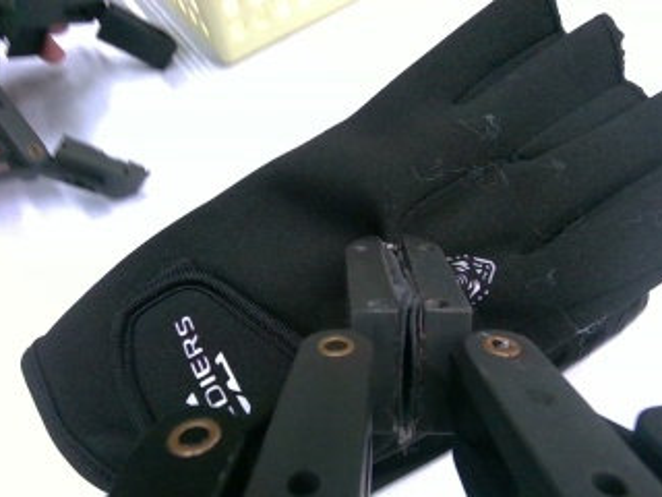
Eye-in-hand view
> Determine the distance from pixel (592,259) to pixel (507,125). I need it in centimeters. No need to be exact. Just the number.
6
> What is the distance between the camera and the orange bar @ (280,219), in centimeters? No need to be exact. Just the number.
Can't see any orange bar.
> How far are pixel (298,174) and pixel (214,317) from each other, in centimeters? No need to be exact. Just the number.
6
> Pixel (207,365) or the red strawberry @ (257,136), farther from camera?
Red strawberry not visible.
